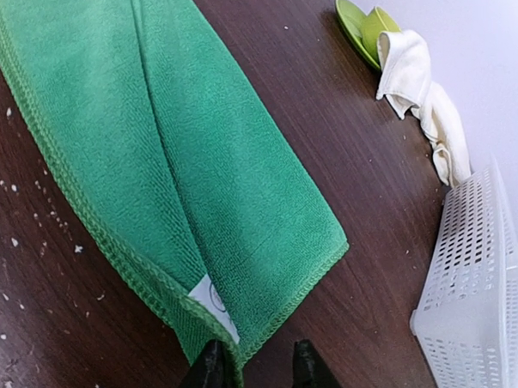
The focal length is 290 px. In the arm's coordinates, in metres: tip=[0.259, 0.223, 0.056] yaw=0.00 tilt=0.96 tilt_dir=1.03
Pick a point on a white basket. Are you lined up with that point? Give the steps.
White basket: at (467, 320)
Spot straight below the gripper: (201, 338)
Error right in the image ≈ 0.206 m
Error up in the image ≈ -0.016 m (measured in the arm's xy plane; from this camera angle, the point appears above the landing spot)
Image right, in the arm's axes = (cos(yaw), sin(yaw)) = (cos(0.00), sin(0.00)) = (1.000, 0.000)
Image up, in the arm's axes = (-sin(yaw), cos(yaw)) = (0.000, 1.000)
Move = error right × image right + error up × image up = 0.206 × (1.000, 0.000) + (-0.016) × (0.000, 1.000) = (0.206, -0.016) m
Goal = tip + move = (0.259, 0.223) + (0.206, -0.016) = (0.465, 0.207) m
Length of the move = √(0.206² + (-0.016)²) = 0.207 m
Lined up (within 0.02 m)? 0.207 ≥ 0.02, so no
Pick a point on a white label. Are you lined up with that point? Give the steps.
White label: at (204, 293)
Spot straight below the gripper: (201, 338)
Error right in the image ≈ -0.005 m
Error up in the image ≈ 0.022 m
Image right, in the arm's axes = (cos(yaw), sin(yaw)) = (cos(0.00), sin(0.00)) = (1.000, 0.000)
Image up, in the arm's axes = (-sin(yaw), cos(yaw)) = (0.000, 1.000)
Move = error right × image right + error up × image up = -0.005 × (1.000, 0.000) + 0.022 × (0.000, 1.000) = (-0.005, 0.022) m
Goal = tip + move = (0.259, 0.223) + (-0.005, 0.022) = (0.254, 0.245) m
Length of the move = √((-0.005)² + 0.022²) = 0.023 m
Lined up (within 0.02 m)? 0.023 ≥ 0.02, so no
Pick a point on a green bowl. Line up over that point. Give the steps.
Green bowl: at (377, 22)
Spot straight below the gripper: (201, 338)
Error right in the image ≈ 0.201 m
Error up in the image ≈ 0.352 m
Image right, in the arm's axes = (cos(yaw), sin(yaw)) = (cos(0.00), sin(0.00)) = (1.000, 0.000)
Image up, in the arm's axes = (-sin(yaw), cos(yaw)) = (0.000, 1.000)
Move = error right × image right + error up × image up = 0.201 × (1.000, 0.000) + 0.352 × (0.000, 1.000) = (0.201, 0.352) m
Goal = tip + move = (0.259, 0.223) + (0.201, 0.352) = (0.460, 0.575) m
Length of the move = √(0.201² + 0.352²) = 0.405 m
Lined up already (within 0.02 m)? 0.405 ≥ 0.02, so no
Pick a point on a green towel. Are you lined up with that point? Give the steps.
Green towel: at (169, 159)
Spot straight below the gripper: (201, 338)
Error right in the image ≈ -0.025 m
Error up in the image ≈ 0.084 m
Image right, in the arm's axes = (cos(yaw), sin(yaw)) = (cos(0.00), sin(0.00)) = (1.000, 0.000)
Image up, in the arm's axes = (-sin(yaw), cos(yaw)) = (0.000, 1.000)
Move = error right × image right + error up × image up = -0.025 × (1.000, 0.000) + 0.084 × (0.000, 1.000) = (-0.025, 0.084) m
Goal = tip + move = (0.259, 0.223) + (-0.025, 0.084) = (0.234, 0.307) m
Length of the move = √((-0.025)² + 0.084²) = 0.088 m
Lined up (within 0.02 m)? 0.088 ≥ 0.02, so no
